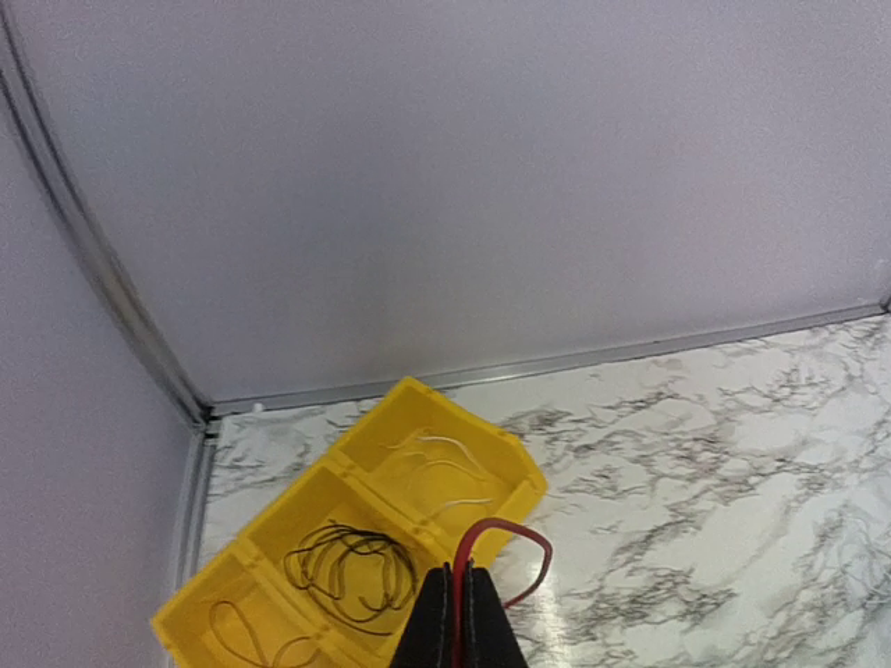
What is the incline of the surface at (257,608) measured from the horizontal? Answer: approx. 3 degrees
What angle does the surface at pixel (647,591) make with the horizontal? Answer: approx. 0 degrees
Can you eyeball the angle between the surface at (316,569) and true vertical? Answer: approx. 87 degrees
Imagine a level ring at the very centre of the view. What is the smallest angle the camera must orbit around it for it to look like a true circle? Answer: approx. 46 degrees
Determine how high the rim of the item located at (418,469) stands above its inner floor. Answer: approx. 7 cm
